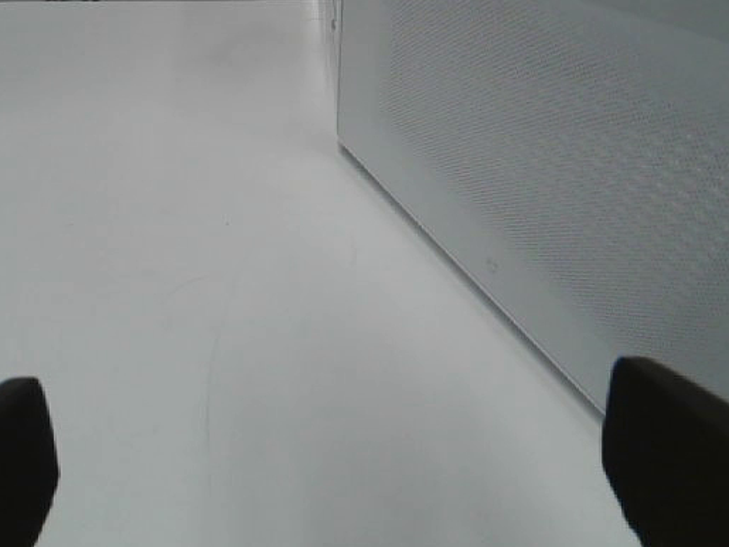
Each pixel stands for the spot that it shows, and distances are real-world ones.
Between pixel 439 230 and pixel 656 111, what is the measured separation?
0.203m

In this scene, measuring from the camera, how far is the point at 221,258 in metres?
0.483

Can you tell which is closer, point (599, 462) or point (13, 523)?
point (13, 523)

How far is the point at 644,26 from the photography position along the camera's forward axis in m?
0.289

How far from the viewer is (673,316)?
336 millimetres

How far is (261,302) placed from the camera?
0.460 metres

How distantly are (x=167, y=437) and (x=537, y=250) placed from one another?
0.235 meters

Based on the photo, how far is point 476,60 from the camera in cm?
38.2

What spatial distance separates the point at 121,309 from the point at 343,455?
6.93 inches

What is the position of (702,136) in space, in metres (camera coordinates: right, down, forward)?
(0.134, -0.054, 0.286)

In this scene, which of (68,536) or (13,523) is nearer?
(13,523)

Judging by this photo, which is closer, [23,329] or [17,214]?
[23,329]

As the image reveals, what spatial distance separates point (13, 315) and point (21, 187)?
125mm

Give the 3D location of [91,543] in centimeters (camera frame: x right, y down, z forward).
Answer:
(-13.9, 13.7, 35.4)

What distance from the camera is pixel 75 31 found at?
0.664 m

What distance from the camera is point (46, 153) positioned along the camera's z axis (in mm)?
548

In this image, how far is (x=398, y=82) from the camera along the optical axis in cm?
45.3

